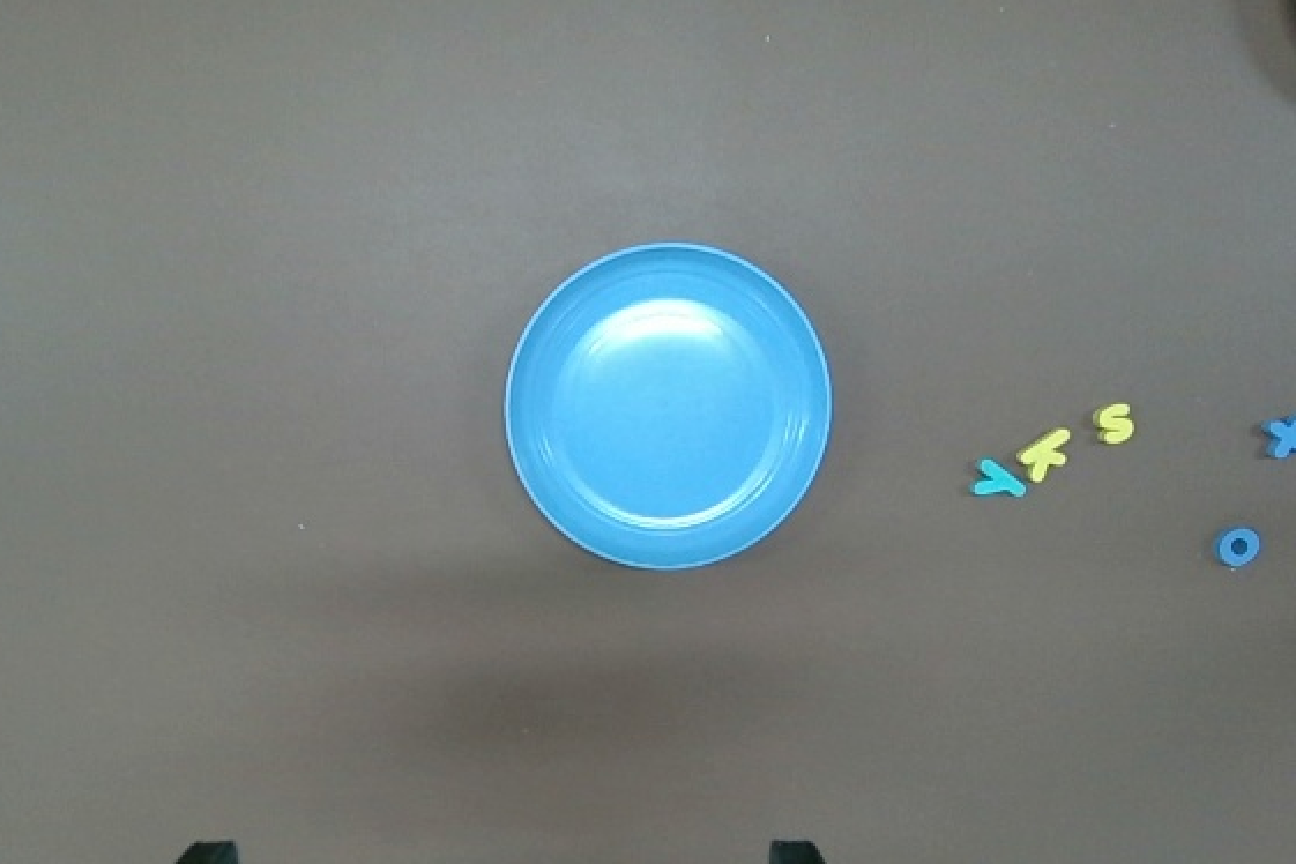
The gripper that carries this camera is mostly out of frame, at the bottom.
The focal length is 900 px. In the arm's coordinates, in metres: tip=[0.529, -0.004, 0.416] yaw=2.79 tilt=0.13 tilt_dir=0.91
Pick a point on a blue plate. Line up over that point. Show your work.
Blue plate: at (666, 386)
Going straight down, the gripper lands at: (572, 486)
Offset right in the picture ≈ 0.060 m
Offset up in the picture ≈ 0.061 m
Picture right, in the arm's axes = (cos(yaw), sin(yaw)) = (cos(2.79), sin(2.79)) = (-0.939, 0.344)
Picture up, in the arm's axes = (-sin(yaw), cos(yaw)) = (-0.344, -0.939)
Move = offset right × picture right + offset up × picture up = 0.060 × (-0.939, 0.344) + 0.061 × (-0.344, -0.939) = (-0.077, -0.037) m
Goal = tip + move = (0.529, -0.004) + (-0.077, -0.037) = (0.452, -0.041) m
Distance to move = √((-0.077)² + (-0.037)²) = 0.085 m
Already lined up (within 0.02 m)? 0.085 ≥ 0.02, so no
